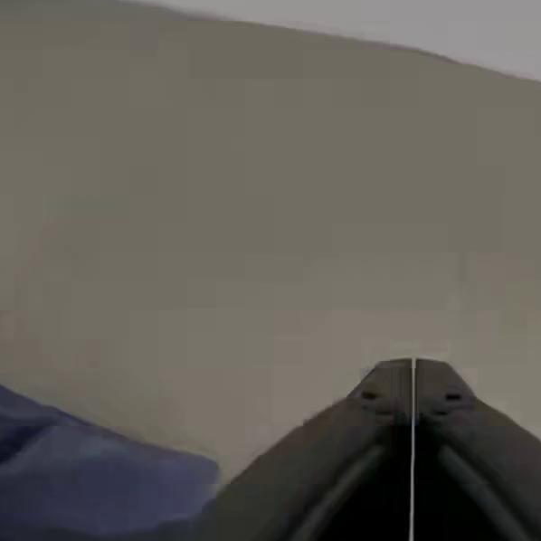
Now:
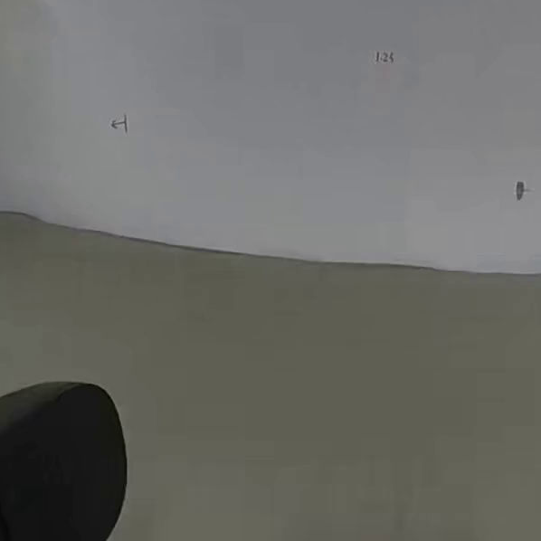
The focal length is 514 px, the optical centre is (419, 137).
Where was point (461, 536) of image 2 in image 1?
[528, 295]
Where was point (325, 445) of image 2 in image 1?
[368, 185]
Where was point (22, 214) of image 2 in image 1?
out of view
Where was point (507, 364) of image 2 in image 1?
out of view
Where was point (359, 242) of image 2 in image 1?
[392, 27]
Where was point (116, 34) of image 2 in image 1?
out of view
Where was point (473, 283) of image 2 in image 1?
[509, 81]
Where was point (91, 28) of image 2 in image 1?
out of view
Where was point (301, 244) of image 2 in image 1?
[330, 22]
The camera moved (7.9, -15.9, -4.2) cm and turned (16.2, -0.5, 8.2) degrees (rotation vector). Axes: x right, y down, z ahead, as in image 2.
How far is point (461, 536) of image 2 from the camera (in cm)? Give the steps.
Match in image 1: (528, 295)
Lens distortion: too large to triangulate
Estimated depth ≈ 40.1 cm
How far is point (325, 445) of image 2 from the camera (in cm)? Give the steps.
Match in image 1: (368, 185)
Lens distortion: too large to triangulate
Estimated depth ≈ 51.9 cm
